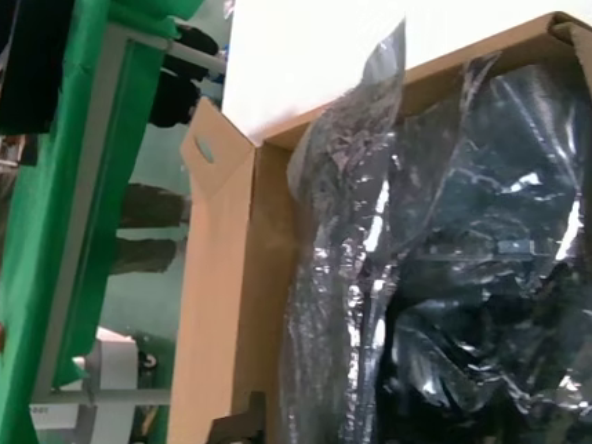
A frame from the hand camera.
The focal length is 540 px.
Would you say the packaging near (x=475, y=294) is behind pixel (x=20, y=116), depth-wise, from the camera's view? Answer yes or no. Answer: no
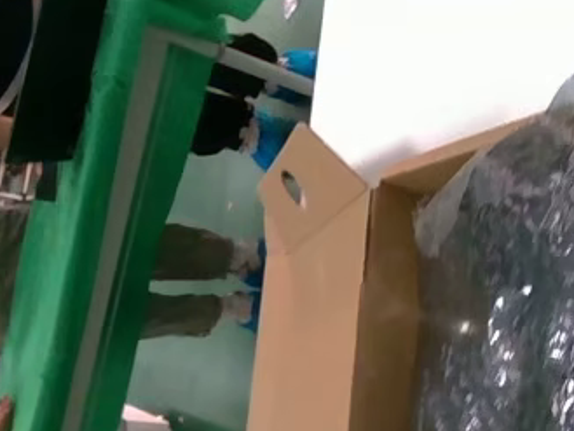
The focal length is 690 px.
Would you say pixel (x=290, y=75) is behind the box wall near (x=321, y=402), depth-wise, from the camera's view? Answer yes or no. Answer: yes
